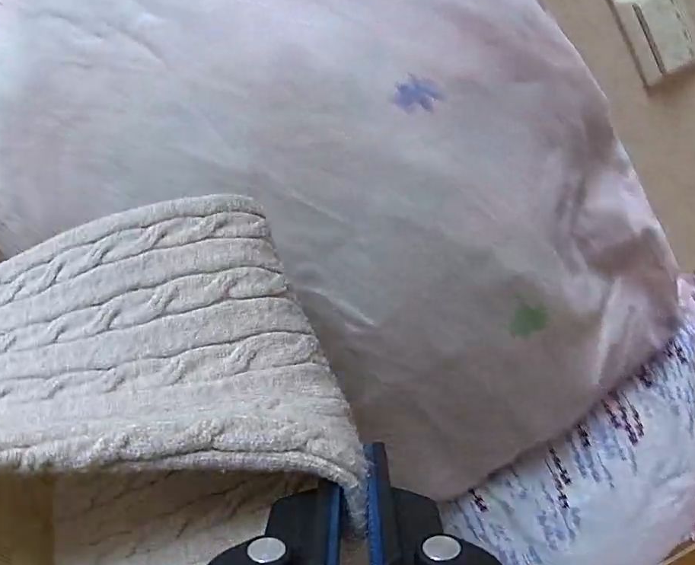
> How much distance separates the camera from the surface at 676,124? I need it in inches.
13.0
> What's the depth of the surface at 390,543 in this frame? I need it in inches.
2.9
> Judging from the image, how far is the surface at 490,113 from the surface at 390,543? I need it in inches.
7.1
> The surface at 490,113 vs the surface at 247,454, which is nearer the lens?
surface at 247,454
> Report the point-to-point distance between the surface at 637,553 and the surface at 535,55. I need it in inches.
22.3
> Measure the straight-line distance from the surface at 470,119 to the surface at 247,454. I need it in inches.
6.5
